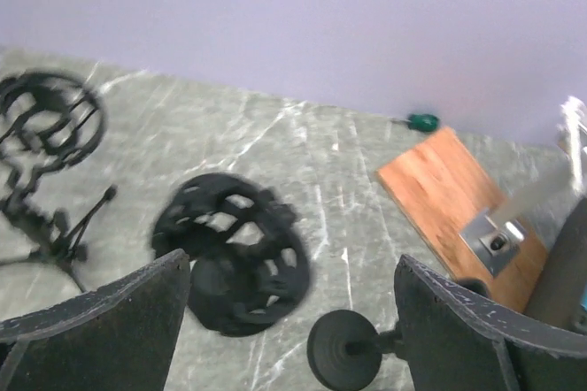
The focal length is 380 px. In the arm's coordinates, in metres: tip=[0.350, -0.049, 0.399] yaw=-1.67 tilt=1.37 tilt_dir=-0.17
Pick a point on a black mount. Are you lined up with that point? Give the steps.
Black mount: pixel (250, 278)
Where the gripper would land, going straight down: (243, 312)
Offset right in the picture ≈ 0.002 m
Offset up in the picture ≈ 0.021 m
Picture right, in the arm's axes = (cos(yaw), sin(yaw)) = (cos(-1.67), sin(-1.67)) = (-0.099, -0.995)
Picture up, in the arm's axes = (-sin(yaw), cos(yaw)) = (0.995, -0.099)
Move = offset right × picture right + offset up × picture up = 0.002 × (-0.099, -0.995) + 0.021 × (0.995, -0.099) = (0.021, -0.004) m
Goal = tip + move = (0.350, -0.049) + (0.021, -0.004) = (0.371, -0.053) m
Distance to move = √(0.021² + (-0.004)²) = 0.021 m
Lined up (within 0.02 m)? 0.021 ≥ 0.02, so no
